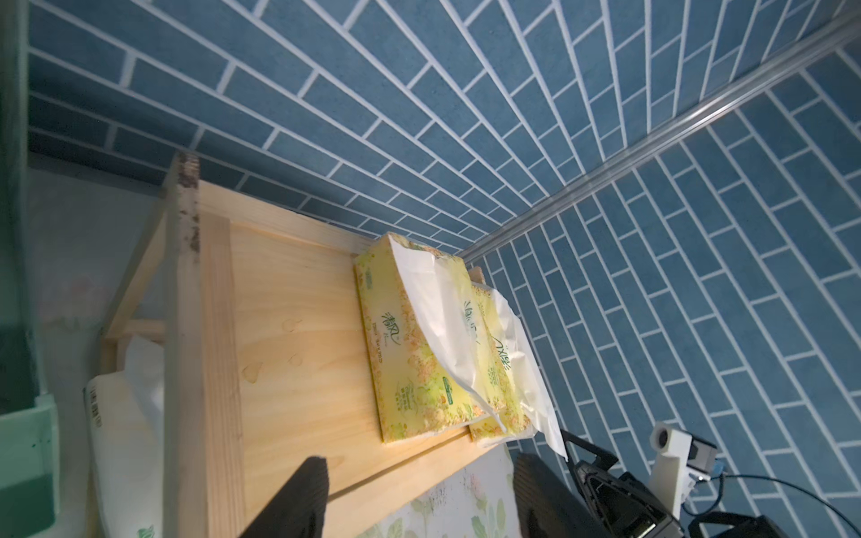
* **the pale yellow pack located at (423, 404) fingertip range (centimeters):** 8
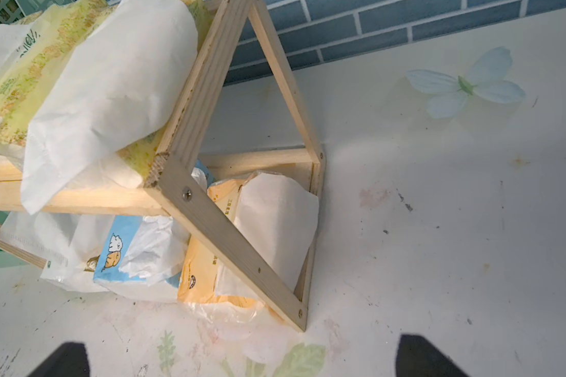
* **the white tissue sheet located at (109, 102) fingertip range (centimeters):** 11
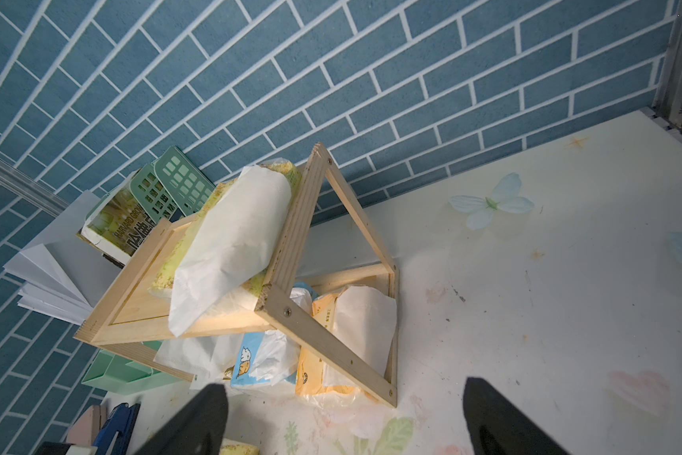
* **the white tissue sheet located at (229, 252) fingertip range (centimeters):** 11
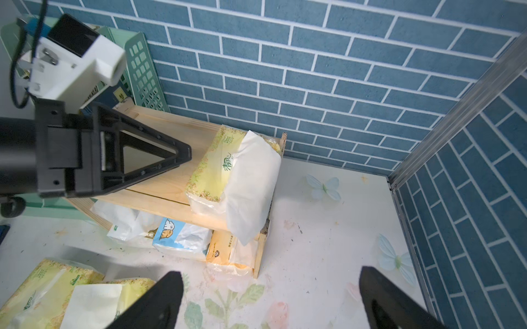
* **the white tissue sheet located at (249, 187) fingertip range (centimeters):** 13
